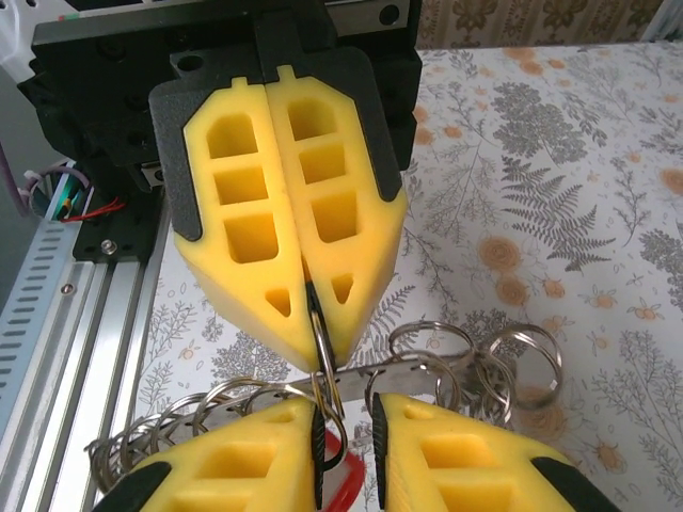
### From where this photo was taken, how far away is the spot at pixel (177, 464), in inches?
roughly 2.5 in

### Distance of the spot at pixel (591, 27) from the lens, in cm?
roughly 67.1 cm

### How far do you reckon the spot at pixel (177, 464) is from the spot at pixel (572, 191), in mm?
roughly 478 mm

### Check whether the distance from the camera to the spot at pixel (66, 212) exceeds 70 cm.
no

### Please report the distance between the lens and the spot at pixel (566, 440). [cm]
roughly 30.5 cm

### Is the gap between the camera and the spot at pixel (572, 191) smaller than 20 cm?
no

